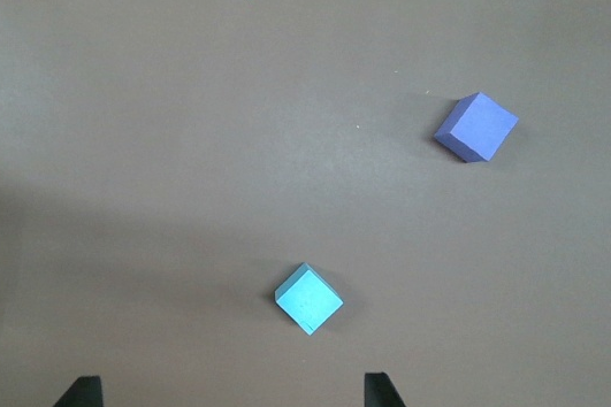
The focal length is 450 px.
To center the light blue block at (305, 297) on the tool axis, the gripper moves 6.6cm to the right and 8.4cm down.
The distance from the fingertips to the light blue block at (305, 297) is 39.8cm.
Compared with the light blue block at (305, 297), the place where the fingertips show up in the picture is lower.
